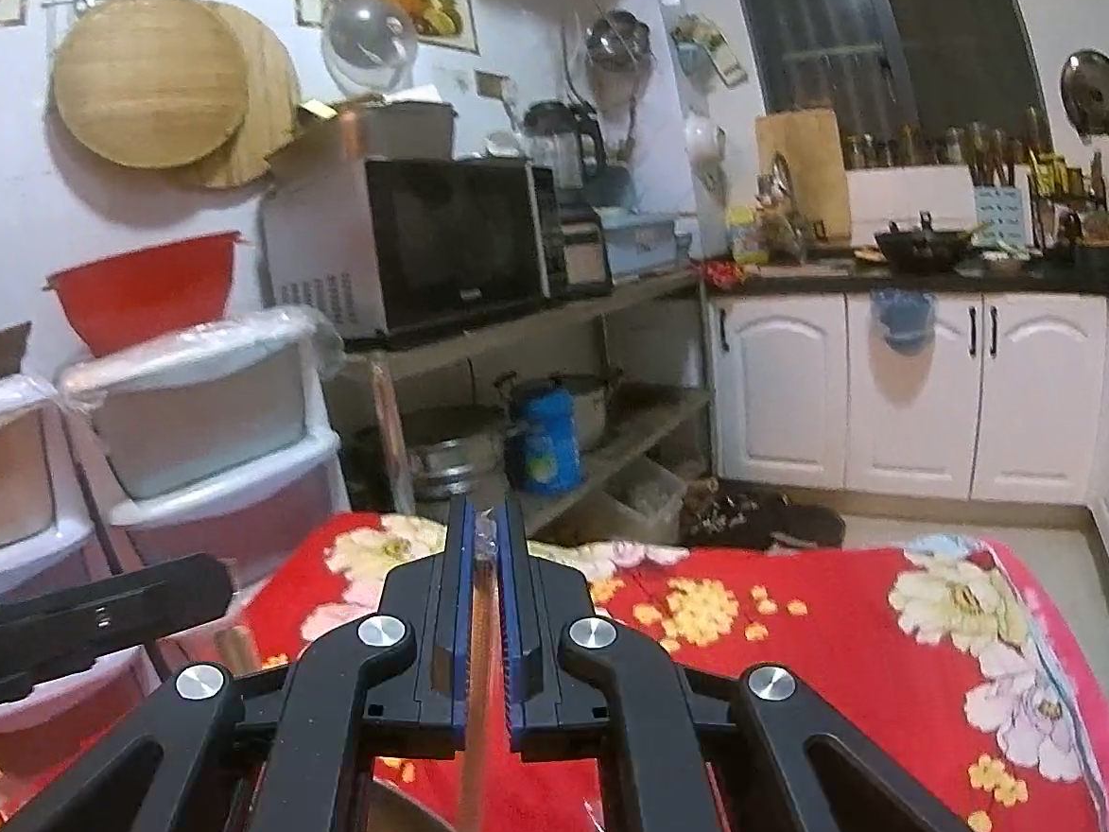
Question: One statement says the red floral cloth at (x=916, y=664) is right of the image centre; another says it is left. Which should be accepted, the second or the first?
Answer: the first

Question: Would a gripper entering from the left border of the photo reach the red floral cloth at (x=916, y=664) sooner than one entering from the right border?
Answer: no

